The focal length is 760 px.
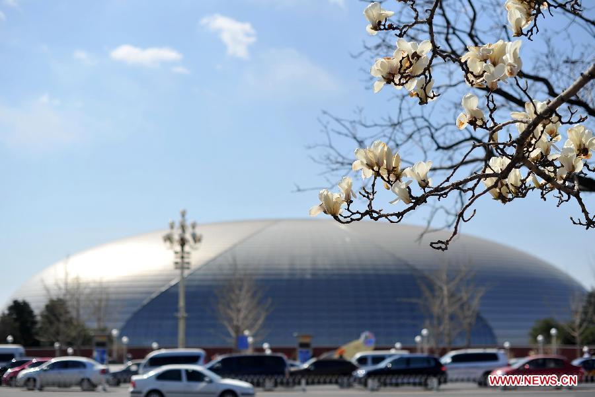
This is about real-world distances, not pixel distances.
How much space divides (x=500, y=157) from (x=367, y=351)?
166ft

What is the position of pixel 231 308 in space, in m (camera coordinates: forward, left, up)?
(65.88, 5.71, -9.55)

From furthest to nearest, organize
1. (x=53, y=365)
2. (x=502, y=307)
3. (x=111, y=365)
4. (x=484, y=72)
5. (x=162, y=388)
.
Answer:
(x=502, y=307), (x=111, y=365), (x=53, y=365), (x=162, y=388), (x=484, y=72)

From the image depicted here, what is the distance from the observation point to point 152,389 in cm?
2331

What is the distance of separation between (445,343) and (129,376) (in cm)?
3509

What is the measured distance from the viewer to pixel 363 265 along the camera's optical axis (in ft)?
243

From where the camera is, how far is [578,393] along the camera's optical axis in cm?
2633

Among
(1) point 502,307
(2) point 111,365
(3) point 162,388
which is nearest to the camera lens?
(3) point 162,388

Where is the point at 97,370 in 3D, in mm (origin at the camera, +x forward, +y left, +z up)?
(32688, 8608, -7413)

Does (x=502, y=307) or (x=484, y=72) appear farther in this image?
(x=502, y=307)

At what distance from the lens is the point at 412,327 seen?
228 feet

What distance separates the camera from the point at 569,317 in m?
76.8

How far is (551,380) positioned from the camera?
1124 inches

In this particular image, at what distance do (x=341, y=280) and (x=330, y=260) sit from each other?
326 cm

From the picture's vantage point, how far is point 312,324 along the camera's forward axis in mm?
68500

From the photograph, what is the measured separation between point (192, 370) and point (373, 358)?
1890 cm

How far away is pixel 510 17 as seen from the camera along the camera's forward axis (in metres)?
5.06

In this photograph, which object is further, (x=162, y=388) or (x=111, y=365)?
(x=111, y=365)

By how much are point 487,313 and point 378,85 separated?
70.7 meters

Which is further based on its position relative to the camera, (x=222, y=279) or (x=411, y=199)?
(x=222, y=279)

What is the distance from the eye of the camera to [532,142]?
226 inches

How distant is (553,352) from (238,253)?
30942 millimetres

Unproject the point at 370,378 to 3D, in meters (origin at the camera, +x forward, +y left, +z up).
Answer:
(33.59, -3.23, -7.97)
